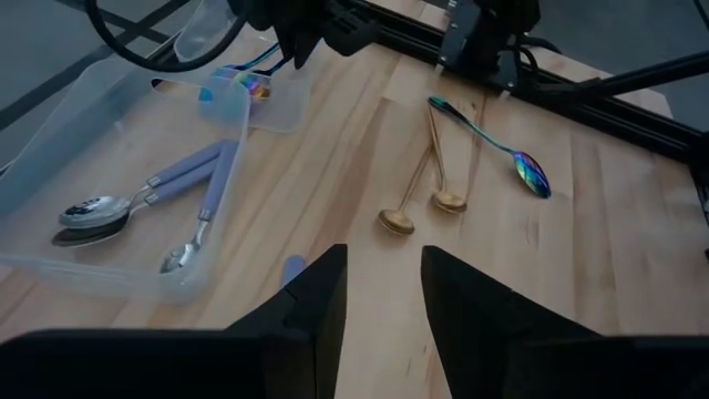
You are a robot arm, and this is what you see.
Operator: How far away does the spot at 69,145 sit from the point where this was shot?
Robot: Approx. 335 mm.
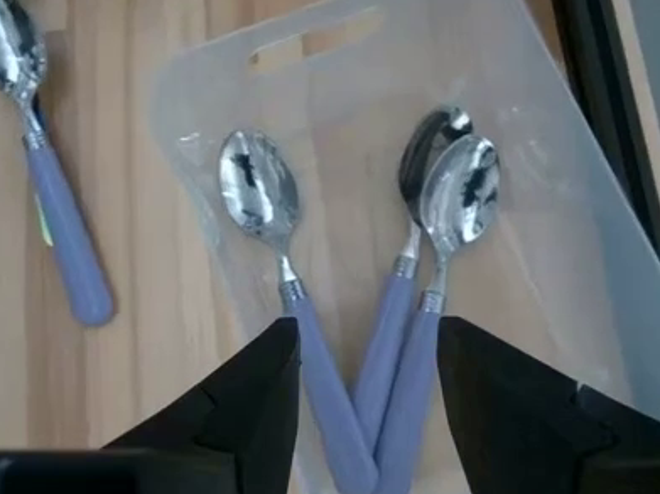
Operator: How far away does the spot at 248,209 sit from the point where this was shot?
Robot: Approx. 244 mm.
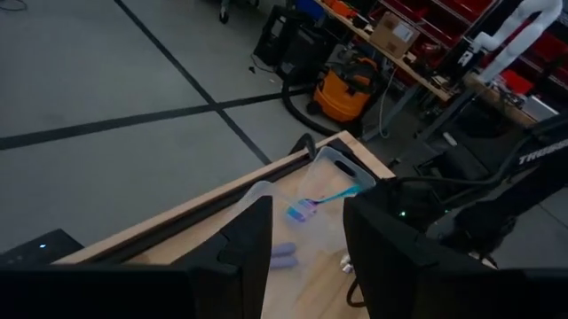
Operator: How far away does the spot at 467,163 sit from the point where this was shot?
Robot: Approx. 392 mm.
